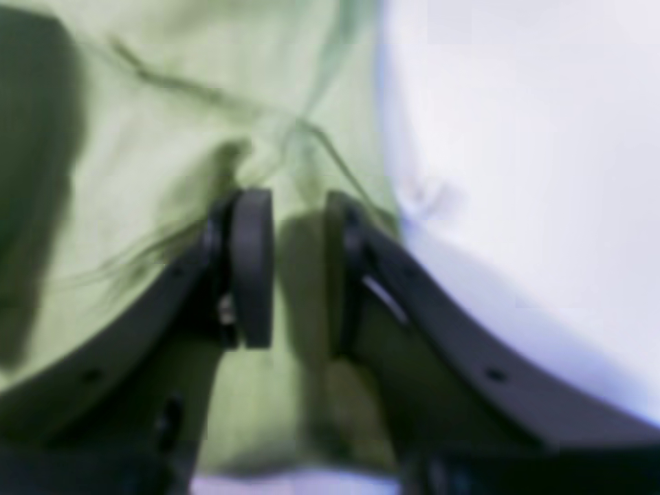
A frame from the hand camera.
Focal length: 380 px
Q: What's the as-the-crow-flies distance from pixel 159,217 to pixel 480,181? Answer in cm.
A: 11.2 cm
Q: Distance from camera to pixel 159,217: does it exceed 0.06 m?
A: yep
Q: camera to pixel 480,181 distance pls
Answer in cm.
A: 11.7 cm
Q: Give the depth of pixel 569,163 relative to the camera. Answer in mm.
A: 111 mm
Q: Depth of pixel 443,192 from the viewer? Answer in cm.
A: 11.9 cm
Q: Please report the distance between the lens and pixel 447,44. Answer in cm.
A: 12.2 cm
